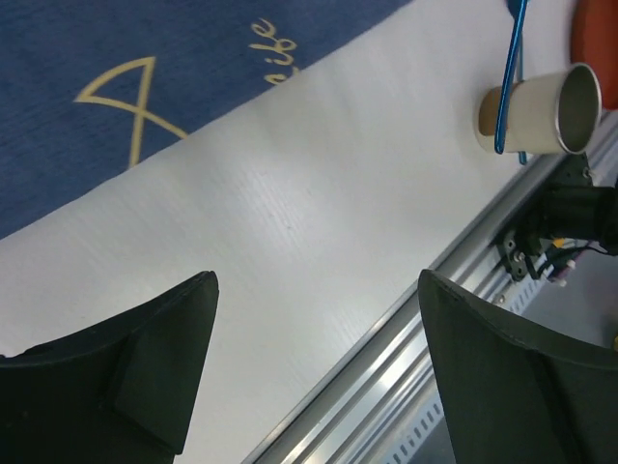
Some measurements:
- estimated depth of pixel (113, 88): 21.2 cm.
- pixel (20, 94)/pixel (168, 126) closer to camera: Pixel (20, 94).
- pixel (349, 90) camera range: 29.9 cm.
